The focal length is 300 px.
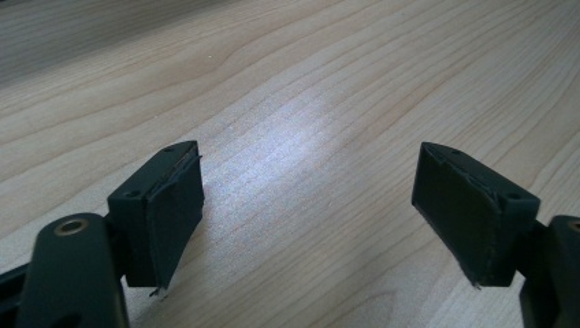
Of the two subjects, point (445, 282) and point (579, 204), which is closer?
point (445, 282)

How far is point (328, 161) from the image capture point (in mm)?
131

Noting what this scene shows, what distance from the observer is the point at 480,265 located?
0.242ft

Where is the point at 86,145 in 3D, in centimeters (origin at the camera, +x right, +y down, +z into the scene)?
(-7.8, -0.7, 11.4)

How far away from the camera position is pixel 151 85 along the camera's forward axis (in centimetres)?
12.9

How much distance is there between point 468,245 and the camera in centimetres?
7.8

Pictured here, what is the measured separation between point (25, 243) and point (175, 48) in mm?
97

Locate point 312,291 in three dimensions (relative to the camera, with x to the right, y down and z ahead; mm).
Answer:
(8, 47, 109)

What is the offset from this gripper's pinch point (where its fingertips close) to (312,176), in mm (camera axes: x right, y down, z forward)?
(5, 10, 19)

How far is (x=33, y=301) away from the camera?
0.047 meters

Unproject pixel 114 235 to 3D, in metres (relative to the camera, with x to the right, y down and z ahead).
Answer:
(-0.040, 0.016, 0.067)

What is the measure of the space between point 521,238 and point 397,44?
0.131 metres

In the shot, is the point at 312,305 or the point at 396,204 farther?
the point at 396,204

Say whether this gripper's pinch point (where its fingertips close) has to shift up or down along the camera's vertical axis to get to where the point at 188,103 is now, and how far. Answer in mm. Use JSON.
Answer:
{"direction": "up", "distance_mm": 22}

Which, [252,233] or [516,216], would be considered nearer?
[516,216]

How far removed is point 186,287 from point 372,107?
114 mm

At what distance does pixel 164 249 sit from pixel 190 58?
3.82 inches

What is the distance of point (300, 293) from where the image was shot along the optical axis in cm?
10.8

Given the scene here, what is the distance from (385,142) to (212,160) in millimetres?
79

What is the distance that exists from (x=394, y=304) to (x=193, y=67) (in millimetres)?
131

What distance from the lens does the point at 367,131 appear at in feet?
0.462

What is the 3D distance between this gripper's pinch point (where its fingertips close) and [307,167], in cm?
2.1

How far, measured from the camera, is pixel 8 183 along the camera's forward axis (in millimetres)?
104

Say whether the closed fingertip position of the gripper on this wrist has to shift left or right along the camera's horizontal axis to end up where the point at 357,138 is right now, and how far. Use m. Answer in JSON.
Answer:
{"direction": "right", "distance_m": 0.027}

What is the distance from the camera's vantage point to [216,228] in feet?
0.364

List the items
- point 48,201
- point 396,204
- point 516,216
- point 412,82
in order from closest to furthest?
point 516,216 → point 48,201 → point 396,204 → point 412,82

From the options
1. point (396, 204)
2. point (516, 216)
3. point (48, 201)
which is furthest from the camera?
point (396, 204)
